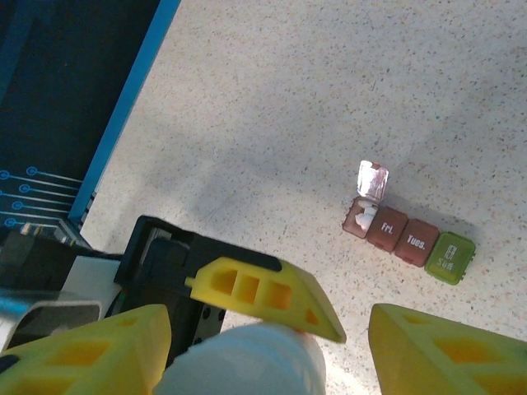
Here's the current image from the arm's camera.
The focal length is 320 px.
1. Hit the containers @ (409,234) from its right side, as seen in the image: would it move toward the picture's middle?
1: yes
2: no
1
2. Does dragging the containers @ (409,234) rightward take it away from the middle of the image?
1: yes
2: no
1
